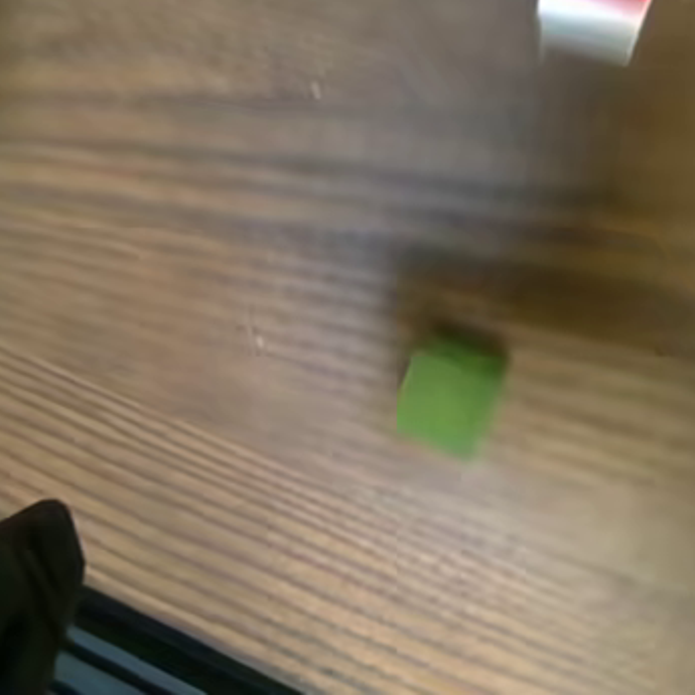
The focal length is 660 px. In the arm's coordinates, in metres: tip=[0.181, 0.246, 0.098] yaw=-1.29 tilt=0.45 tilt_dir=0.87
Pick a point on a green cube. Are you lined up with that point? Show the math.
Green cube: pixel (454, 395)
Spot straight below the gripper: (485, 405)
Offset right in the picture: about -0.009 m
Offset up in the picture: about 0.002 m
Picture right, in the arm's axes = (cos(yaw), sin(yaw)) = (cos(-1.29), sin(-1.29)) = (0.277, -0.961)
Picture up, in the arm's axes = (-sin(yaw), cos(yaw)) = (0.961, 0.277)
Move = offset right * picture right + offset up * picture up = -0.009 * (0.277, -0.961) + 0.002 * (0.961, 0.277) = (-0.001, 0.009) m
Target = tip + move = (0.181, 0.246) + (-0.001, 0.009) = (0.180, 0.255) m
Length of the move = sqrt((-0.001)^2 + 0.009^2) = 0.009 m
Lined up (within 0.02 m)? 0.009 < 0.02, so yes
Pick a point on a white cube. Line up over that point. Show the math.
White cube: pixel (587, 35)
Spot straight below the gripper: (485, 405)
Offset right in the picture: about 0.023 m
Offset up in the picture: about 0.106 m
Picture right, in the arm's axes = (cos(yaw), sin(yaw)) = (cos(-1.29), sin(-1.29)) = (0.277, -0.961)
Picture up, in the arm's axes = (-sin(yaw), cos(yaw)) = (0.961, 0.277)
Move = offset right * picture right + offset up * picture up = 0.023 * (0.277, -0.961) + 0.106 * (0.961, 0.277) = (0.108, 0.007) m
Target = tip + move = (0.181, 0.246) + (0.108, 0.007) = (0.289, 0.253) m
Length of the move = sqrt(0.108^2 + 0.007^2) = 0.108 m
Already lined up (within 0.02 m)? 0.108 >= 0.02, so no
